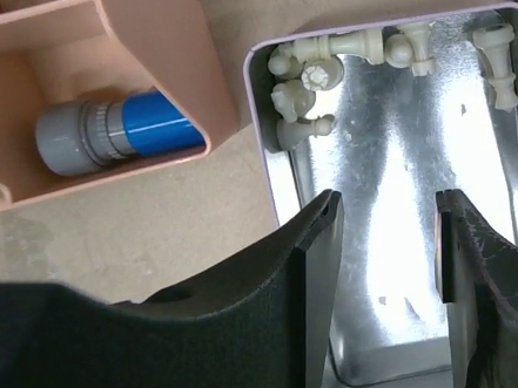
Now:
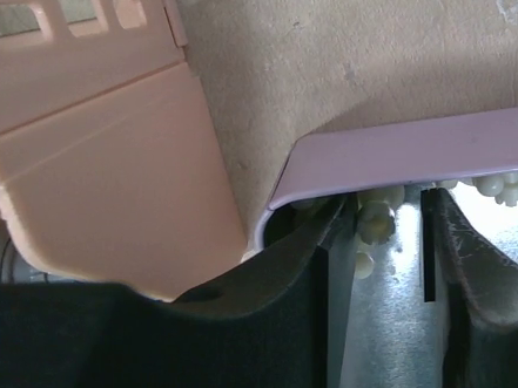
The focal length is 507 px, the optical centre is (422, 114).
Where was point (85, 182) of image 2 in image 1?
[133, 15]
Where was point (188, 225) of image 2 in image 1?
[194, 79]
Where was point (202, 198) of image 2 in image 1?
[204, 72]
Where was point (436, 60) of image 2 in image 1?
out of view
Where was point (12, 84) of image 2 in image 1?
out of view
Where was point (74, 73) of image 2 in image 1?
out of view
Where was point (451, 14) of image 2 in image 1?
out of view
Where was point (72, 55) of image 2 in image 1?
out of view
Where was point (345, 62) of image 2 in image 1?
out of view
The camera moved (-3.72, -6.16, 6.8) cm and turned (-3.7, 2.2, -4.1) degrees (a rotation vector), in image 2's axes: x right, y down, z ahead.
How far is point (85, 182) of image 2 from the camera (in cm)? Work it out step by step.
Match in image 1: (133, 15)
Lens distortion: small
With the camera's turn undone = (133, 15) rotated by (3.7, -2.2, 4.1) degrees = (111, -44)
Parallax in y = -44 − 182 = -226 px
Pixels from centre = -44 − 114 = -158 px
Depth = (focal length × move down − pixels from centre × move ahead) ÷ parallax = (507 × (-6.16) − (-158) × 6.8) ÷ (-226) = (-3123.12 − (-1074.4)) ÷ (-226) = -2048.72 ÷ (-226) = 9.1 cm
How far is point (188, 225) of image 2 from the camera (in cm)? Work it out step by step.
Match in image 1: (194, 79)
Lens distortion: small
With the camera's turn undone = (194, 79) rotated by (3.7, -2.2, 4.1) degrees = (173, 28)
Parallax in y = 28 − 225 = -197 px
Pixels from centre = 28 − 114 = -86 px
Depth = (focal length × move down − pixels from centre × move ahead) ÷ parallax = (507 × (-6.16) − (-86) × 6.8) ÷ (-197) = (-3123.12 − (-584.8)) ÷ (-197) = -2538.32 ÷ (-197) = 12.9 cm
